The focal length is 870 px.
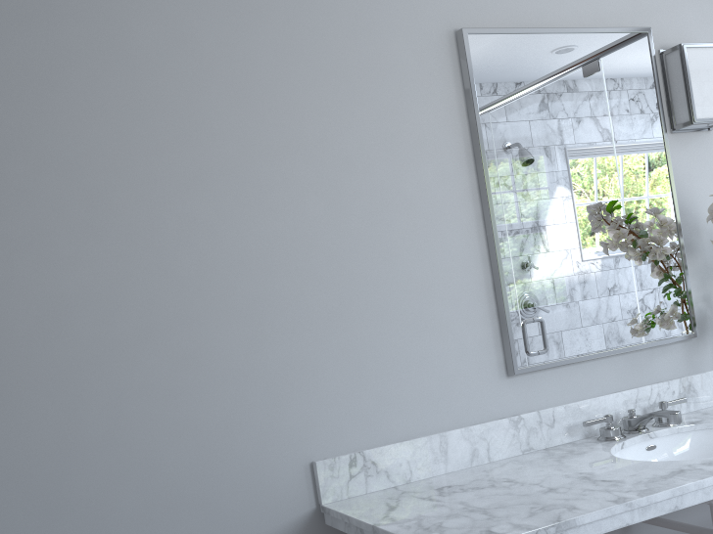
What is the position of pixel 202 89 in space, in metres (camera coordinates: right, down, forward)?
(-0.38, -0.43, 2.14)

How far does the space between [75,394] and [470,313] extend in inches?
41.8

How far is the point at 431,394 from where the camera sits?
2.32m

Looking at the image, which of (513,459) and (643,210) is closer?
(513,459)

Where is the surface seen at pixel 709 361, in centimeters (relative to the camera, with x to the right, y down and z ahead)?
(112, 30, 274)

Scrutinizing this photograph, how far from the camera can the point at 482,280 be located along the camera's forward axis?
2421 mm

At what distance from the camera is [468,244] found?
7.92 feet

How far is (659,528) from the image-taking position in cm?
260

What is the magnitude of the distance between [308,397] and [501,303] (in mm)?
619

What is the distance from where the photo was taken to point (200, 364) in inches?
81.4

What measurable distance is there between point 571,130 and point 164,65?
3.90ft

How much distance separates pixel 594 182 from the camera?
102 inches

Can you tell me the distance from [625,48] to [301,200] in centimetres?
118

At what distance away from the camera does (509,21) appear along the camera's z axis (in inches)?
100

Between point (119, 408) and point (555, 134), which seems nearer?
point (119, 408)

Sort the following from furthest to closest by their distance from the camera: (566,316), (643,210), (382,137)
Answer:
(643,210), (566,316), (382,137)

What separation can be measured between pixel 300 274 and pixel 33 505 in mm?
821

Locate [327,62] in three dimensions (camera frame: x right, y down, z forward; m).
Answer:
(-0.08, -0.54, 2.29)

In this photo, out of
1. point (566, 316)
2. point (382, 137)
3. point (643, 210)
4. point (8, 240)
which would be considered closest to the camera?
point (8, 240)

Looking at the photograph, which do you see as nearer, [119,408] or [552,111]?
[119,408]

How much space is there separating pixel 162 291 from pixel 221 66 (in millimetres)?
581

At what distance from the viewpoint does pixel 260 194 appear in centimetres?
218

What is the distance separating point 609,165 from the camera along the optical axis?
2616 mm
